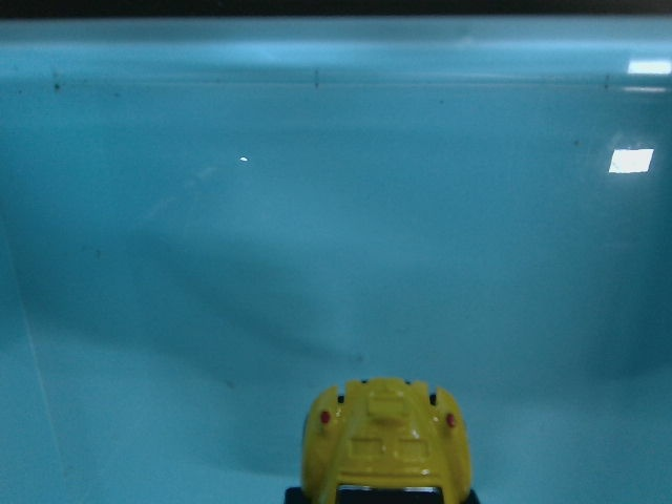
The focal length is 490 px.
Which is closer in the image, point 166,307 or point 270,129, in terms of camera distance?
point 270,129

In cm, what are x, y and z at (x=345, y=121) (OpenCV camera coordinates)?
(0.3, -4.7, 17.7)

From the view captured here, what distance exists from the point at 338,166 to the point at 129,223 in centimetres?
8.9

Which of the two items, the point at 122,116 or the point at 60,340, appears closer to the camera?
the point at 122,116

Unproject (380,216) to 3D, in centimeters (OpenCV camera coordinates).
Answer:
(1.7, -1.3, 18.6)

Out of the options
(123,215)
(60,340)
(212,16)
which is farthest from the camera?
(60,340)

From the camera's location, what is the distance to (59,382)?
22.7 cm

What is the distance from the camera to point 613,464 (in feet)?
0.701

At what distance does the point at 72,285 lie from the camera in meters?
0.209

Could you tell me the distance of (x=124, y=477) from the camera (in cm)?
24.3

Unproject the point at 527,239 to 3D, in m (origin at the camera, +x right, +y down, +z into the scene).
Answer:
(0.072, -0.004, 0.184)

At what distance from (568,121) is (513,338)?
86mm

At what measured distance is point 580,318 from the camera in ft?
0.632

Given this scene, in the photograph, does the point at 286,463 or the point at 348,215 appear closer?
the point at 348,215

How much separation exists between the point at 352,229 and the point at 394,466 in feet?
0.300

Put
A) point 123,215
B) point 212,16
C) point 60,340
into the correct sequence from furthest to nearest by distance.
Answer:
point 60,340
point 123,215
point 212,16

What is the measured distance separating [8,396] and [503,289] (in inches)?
9.19

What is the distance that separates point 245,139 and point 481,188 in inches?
3.54

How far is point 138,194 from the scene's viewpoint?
19.3 cm

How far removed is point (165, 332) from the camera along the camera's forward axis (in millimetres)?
212

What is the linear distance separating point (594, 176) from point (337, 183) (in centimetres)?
9.3

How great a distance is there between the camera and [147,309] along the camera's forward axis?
209mm

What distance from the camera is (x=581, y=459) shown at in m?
0.214
